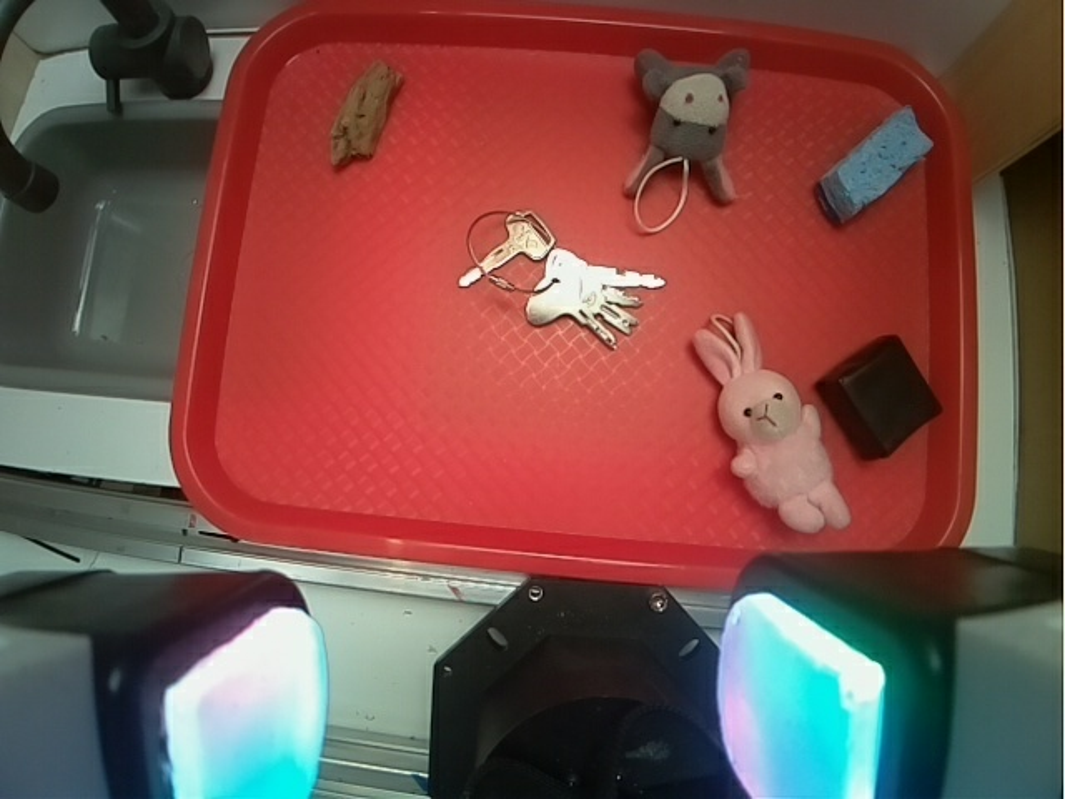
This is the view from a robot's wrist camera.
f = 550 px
Would a 0.01m slot accommodate the sponge widthwise? Reply YES or NO.

NO

what depth is the grey plush toy at
[metres] Round it.

About 0.26m from the camera.

How far would I have to move to get from the tray at x=400, y=435 to the grey plush toy at x=684, y=112 in a straight line? [metres] Round it.

About 0.22m.

